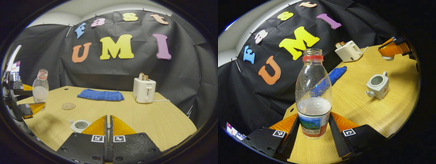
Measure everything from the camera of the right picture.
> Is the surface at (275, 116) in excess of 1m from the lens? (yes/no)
no
